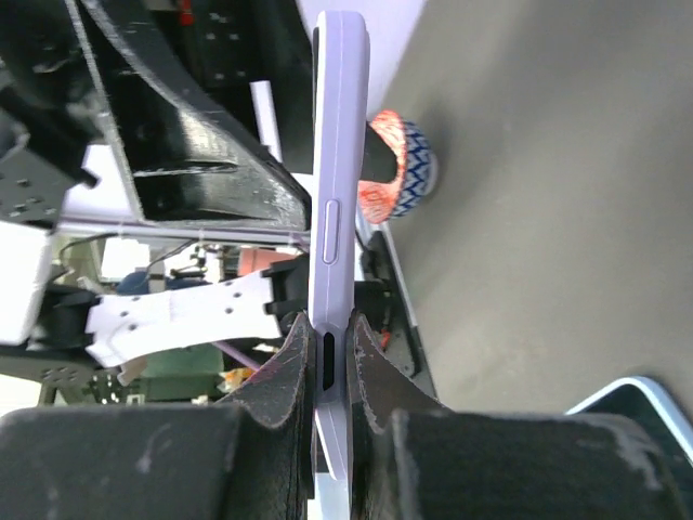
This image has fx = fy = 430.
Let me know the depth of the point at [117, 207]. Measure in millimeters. 738 mm.
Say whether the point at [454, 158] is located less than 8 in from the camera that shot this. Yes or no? No.
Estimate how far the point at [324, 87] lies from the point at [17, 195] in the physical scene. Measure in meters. 0.250 m.
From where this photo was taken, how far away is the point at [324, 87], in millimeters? 110 mm.
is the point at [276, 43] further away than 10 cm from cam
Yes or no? Yes.
